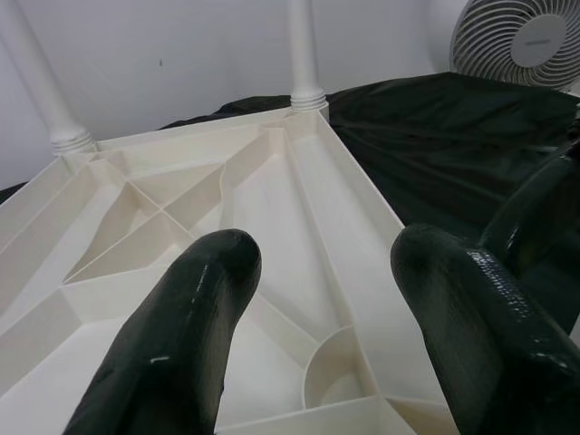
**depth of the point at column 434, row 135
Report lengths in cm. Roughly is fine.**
Somewhere near 49 centimetres.

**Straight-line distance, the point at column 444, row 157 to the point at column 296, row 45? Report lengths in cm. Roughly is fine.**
It's about 23 centimetres.

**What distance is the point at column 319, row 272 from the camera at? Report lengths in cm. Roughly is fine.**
24 centimetres from the camera.

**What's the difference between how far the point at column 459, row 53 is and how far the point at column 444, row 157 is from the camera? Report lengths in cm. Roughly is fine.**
Approximately 16 centimetres.

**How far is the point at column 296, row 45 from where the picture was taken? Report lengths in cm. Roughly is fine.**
The point at column 296, row 45 sits about 46 centimetres away.

